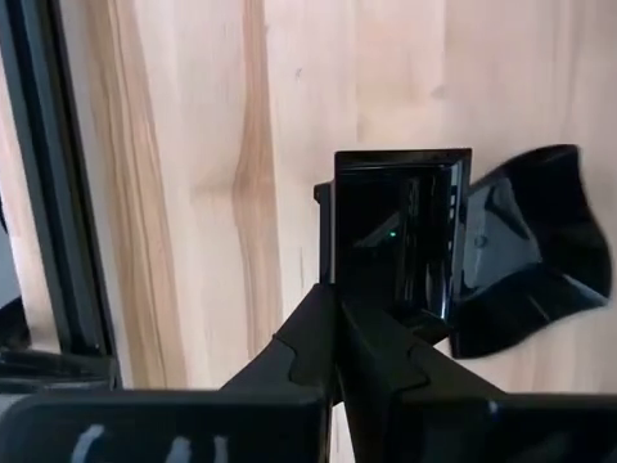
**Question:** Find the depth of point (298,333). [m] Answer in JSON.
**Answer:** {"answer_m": 0.075}

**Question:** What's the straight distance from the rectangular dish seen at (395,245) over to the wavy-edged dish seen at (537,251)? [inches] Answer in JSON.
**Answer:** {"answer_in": 5.5}

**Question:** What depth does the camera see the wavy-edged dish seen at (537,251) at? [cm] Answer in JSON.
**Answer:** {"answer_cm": 22.6}

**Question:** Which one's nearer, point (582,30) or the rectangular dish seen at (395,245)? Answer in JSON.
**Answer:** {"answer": "rectangular dish seen at (395,245)"}

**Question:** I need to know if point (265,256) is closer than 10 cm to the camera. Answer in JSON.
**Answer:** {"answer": false}

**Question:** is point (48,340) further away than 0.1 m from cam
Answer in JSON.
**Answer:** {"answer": true}

